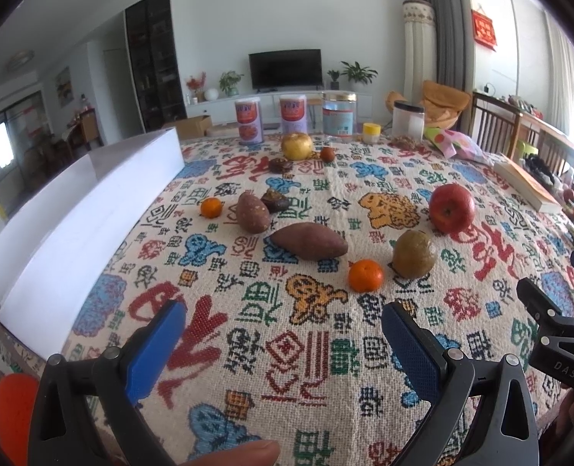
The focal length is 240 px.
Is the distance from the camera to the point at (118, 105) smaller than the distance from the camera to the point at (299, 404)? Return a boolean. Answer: False
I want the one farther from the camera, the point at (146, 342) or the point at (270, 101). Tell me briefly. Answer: The point at (270, 101), it's more distant.
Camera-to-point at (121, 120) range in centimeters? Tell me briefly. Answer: Approximately 318 cm.
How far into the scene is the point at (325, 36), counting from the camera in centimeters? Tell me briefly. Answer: Roughly 207 cm from the viewpoint.
